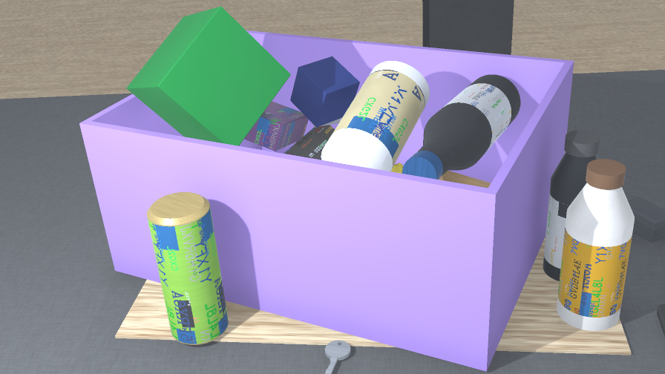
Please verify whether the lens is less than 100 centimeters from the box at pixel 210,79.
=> Yes.
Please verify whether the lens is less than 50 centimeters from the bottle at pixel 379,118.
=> No.
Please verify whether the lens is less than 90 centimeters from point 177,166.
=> Yes.
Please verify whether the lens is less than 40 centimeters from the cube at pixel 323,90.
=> No.
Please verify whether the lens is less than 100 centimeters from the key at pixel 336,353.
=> Yes.
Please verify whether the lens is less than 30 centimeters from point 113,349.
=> No.
